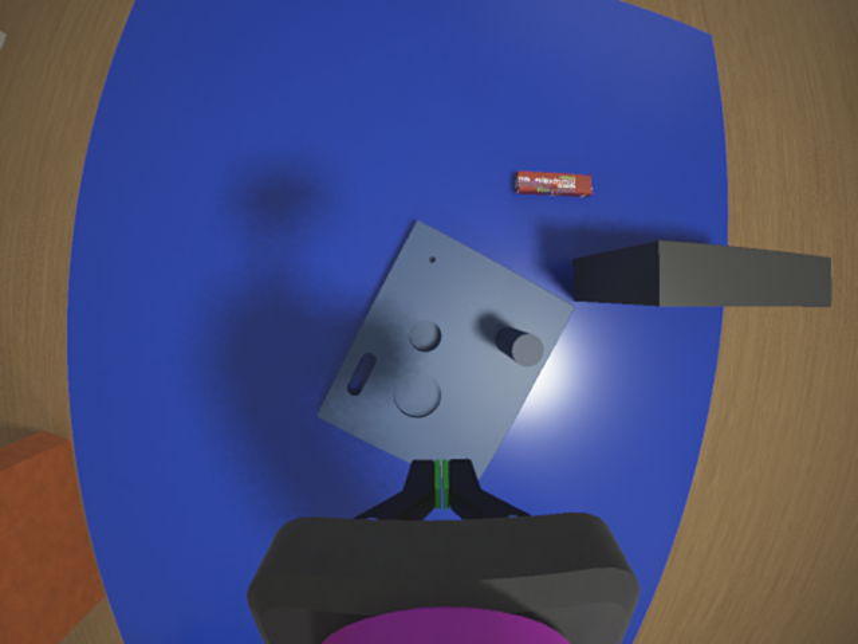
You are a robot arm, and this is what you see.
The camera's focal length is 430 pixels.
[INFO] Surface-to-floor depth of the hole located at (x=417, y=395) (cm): 0.5
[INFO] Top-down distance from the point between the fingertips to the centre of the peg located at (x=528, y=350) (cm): 6.5
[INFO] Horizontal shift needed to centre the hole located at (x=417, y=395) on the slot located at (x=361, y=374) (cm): 4.1
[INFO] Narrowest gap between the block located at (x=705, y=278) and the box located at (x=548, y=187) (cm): 4.8
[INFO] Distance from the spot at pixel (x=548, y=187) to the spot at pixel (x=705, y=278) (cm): 13.9
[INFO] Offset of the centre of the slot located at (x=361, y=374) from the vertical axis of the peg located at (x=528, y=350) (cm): 10.5
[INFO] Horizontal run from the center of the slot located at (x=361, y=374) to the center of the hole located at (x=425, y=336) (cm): 5.2
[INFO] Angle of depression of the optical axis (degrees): 86
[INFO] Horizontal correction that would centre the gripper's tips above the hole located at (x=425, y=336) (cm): 3.9
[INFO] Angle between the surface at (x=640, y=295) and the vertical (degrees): 0
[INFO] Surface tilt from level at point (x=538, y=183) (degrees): 1
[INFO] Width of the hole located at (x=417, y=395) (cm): 3.3
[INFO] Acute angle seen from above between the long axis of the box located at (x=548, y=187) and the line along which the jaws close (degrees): 0
